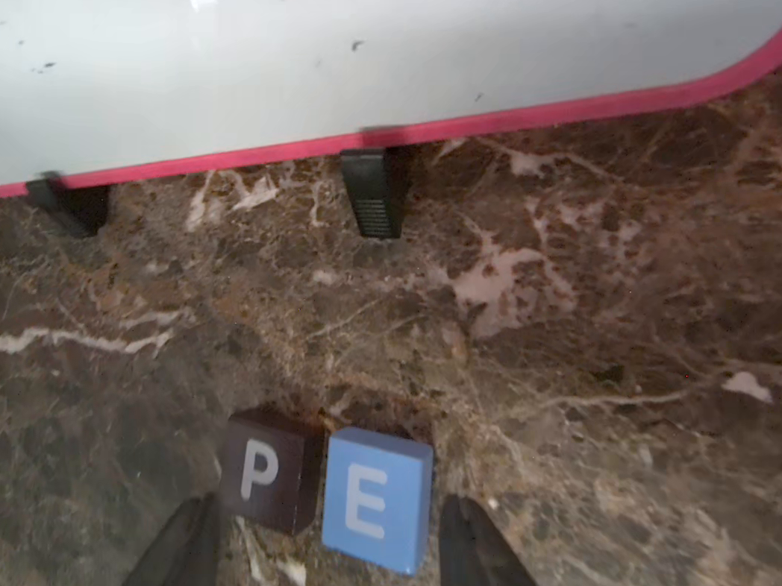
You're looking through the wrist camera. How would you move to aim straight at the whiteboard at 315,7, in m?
0.003 meters left and 0.079 meters up
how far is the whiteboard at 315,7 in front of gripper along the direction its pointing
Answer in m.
0.072 meters
